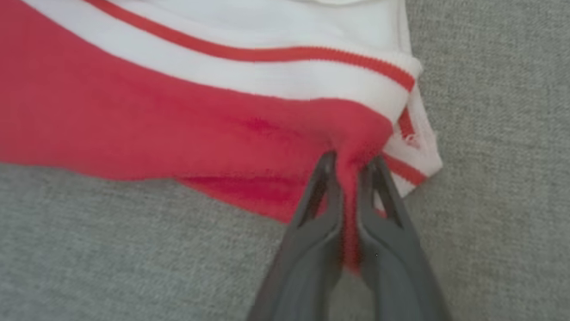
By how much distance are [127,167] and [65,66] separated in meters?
0.037

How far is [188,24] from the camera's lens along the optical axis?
0.115 meters

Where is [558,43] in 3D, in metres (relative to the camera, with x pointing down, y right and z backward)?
(-0.033, 0.076, -0.105)

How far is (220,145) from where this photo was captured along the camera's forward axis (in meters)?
0.111

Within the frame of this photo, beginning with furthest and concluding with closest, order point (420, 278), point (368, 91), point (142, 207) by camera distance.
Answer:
point (142, 207), point (368, 91), point (420, 278)

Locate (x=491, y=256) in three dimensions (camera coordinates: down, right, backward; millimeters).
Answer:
(22, 46, -92)

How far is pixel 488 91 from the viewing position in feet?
0.343

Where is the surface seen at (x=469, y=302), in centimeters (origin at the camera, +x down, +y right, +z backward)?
(3.1, 4.0, -9.0)

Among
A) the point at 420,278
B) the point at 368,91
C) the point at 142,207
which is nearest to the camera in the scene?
the point at 420,278

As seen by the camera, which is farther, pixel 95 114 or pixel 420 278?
pixel 95 114

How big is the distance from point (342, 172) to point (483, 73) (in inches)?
2.01

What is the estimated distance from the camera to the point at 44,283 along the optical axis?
4.54 inches

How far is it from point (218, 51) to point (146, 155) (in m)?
0.032

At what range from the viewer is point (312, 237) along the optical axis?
77 millimetres

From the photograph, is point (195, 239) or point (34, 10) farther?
point (34, 10)

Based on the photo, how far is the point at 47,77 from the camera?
129 mm

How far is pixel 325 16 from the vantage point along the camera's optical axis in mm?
106

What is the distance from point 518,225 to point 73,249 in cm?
10.8

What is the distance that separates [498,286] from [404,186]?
0.099ft

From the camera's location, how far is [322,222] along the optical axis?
0.080 metres

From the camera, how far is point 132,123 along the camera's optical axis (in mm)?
119

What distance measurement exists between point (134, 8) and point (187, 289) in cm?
7.5
